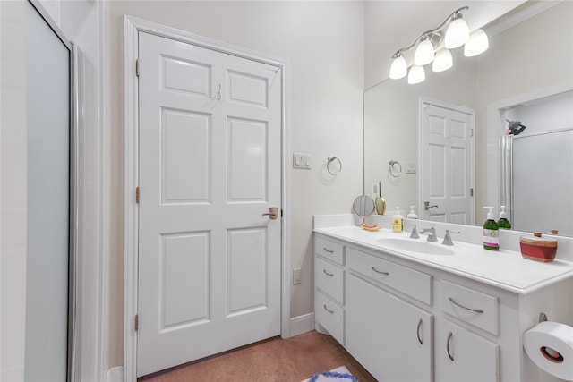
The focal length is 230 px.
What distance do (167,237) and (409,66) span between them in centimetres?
204

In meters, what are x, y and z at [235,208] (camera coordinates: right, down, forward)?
(-0.35, 0.12, 1.56)

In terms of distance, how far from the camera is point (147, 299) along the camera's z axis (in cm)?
134

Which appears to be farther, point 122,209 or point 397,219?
point 397,219

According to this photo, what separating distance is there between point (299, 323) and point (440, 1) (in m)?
2.40

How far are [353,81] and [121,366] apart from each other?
2556 millimetres

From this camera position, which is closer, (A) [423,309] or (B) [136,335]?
(A) [423,309]

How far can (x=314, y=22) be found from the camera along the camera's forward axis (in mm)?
1838

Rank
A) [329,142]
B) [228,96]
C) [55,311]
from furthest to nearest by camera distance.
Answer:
[329,142] > [228,96] > [55,311]

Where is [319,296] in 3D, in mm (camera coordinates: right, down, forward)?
(246, 795, 1740)

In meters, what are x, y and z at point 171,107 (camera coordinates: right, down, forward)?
(-0.69, -0.50, 1.39)

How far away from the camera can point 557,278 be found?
791mm

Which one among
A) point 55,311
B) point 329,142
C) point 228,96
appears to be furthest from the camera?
point 329,142

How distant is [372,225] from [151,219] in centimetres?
154

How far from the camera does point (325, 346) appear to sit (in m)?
1.63

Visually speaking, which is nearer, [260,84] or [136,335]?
[136,335]

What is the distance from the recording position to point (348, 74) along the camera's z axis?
1.99 metres

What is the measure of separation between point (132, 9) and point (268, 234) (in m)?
1.58

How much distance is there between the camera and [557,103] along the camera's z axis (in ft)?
3.34

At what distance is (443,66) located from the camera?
145 centimetres

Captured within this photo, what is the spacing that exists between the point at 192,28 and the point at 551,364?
219cm

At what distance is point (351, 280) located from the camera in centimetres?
139

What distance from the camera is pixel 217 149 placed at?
150cm
